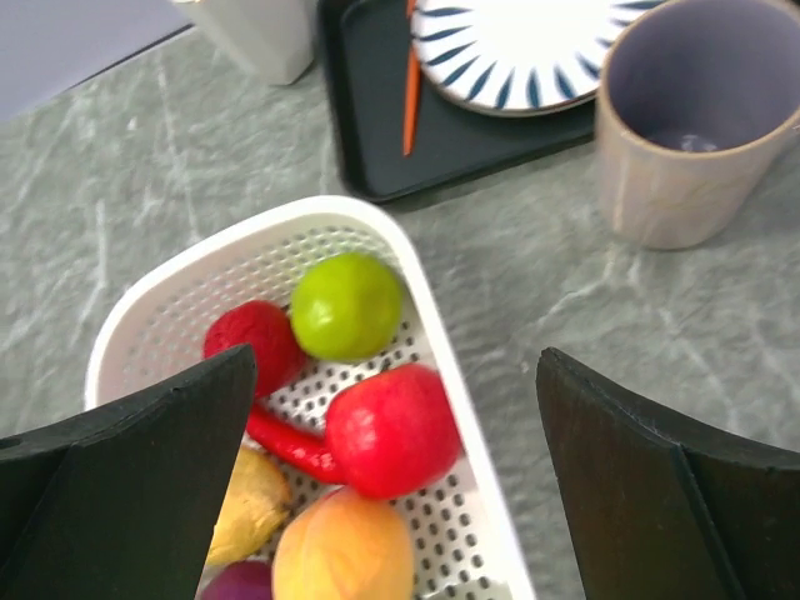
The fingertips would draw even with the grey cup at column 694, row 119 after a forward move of 18.3 cm.
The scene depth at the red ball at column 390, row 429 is 25.6 cm.
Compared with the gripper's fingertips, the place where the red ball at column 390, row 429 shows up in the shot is lower.
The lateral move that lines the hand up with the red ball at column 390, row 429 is 0.5 cm left.
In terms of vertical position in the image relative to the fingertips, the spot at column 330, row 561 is further down.
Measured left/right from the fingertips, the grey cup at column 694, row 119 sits 17.1 cm right.
